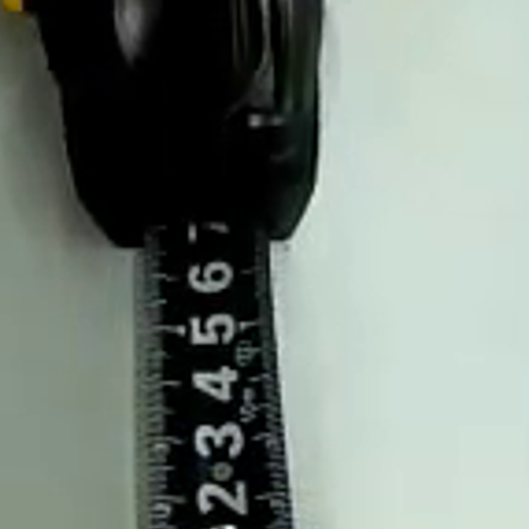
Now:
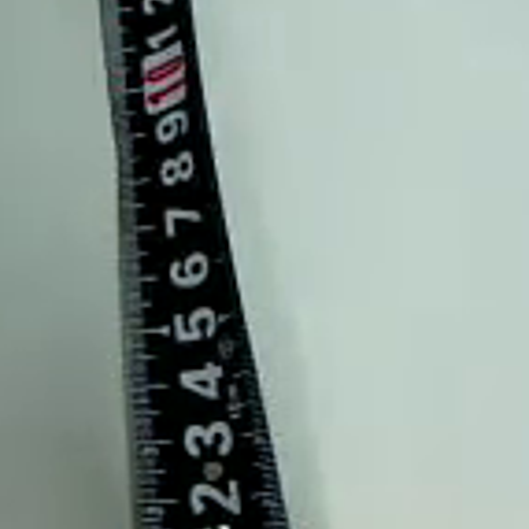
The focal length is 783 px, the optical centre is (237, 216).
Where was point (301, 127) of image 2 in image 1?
out of view
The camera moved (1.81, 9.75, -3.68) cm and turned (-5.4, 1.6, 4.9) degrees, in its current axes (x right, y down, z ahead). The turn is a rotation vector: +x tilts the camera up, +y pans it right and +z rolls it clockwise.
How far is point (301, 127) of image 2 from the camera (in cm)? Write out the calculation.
Same point in image 1: out of view, so can't triangulate
Depth by eye ≈ 15.5 cm
